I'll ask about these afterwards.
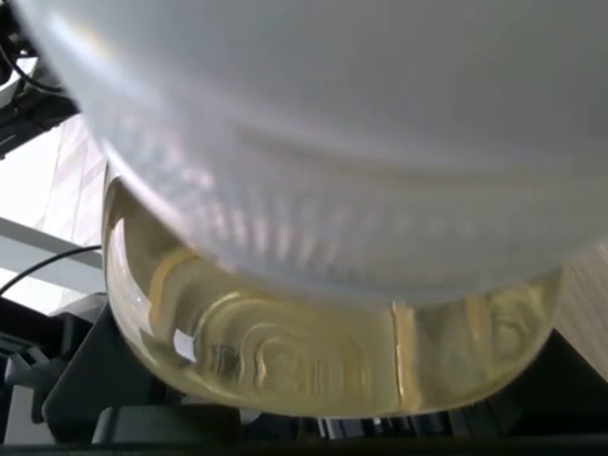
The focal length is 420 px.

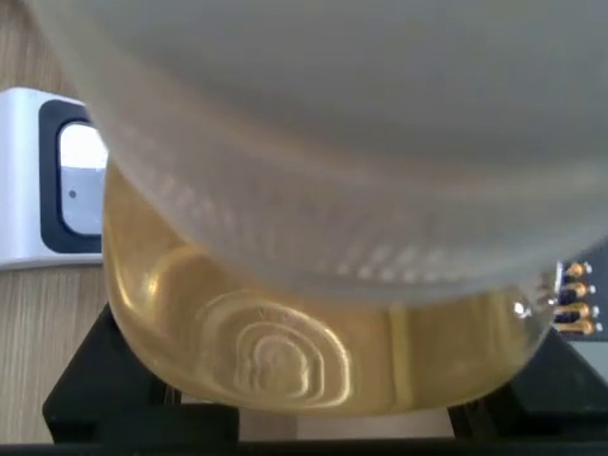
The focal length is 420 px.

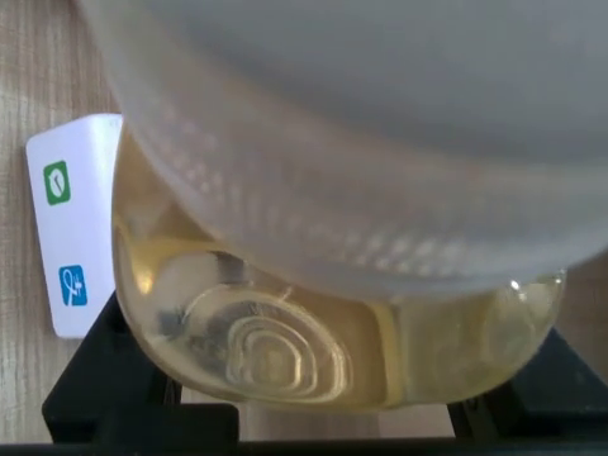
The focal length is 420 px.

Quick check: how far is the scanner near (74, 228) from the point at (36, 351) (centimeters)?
6.1 centimetres

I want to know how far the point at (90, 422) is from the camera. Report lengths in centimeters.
6.4 centimetres

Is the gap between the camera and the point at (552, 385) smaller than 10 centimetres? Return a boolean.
true

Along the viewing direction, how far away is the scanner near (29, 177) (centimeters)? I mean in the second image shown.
19.7 centimetres

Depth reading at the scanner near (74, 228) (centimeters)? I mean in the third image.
16.6 centimetres

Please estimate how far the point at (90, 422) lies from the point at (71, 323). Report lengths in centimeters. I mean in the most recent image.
12.6 centimetres

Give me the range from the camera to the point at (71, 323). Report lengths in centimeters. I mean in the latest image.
17.1 centimetres

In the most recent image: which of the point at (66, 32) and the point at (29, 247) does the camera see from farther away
the point at (66, 32)

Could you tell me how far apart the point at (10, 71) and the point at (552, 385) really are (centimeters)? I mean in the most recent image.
23.0 centimetres

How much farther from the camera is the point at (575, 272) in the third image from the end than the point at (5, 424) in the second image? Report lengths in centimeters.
10.5 centimetres

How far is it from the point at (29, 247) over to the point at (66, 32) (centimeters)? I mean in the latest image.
11.6 centimetres

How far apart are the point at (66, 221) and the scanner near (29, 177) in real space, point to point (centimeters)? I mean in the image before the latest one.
2.8 centimetres

